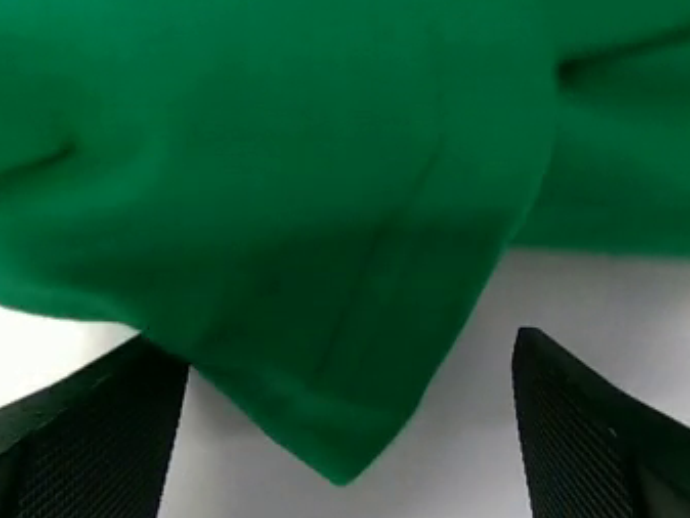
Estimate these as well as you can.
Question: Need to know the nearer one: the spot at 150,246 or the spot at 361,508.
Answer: the spot at 150,246

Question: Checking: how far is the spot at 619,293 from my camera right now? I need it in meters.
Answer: 0.159 meters

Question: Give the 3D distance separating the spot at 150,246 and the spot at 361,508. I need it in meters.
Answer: 0.075 meters

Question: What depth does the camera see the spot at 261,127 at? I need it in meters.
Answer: 0.130 meters

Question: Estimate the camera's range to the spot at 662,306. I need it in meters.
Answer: 0.160 meters

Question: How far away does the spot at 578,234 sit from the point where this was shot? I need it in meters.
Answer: 0.149 meters

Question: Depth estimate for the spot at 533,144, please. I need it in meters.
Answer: 0.137 meters

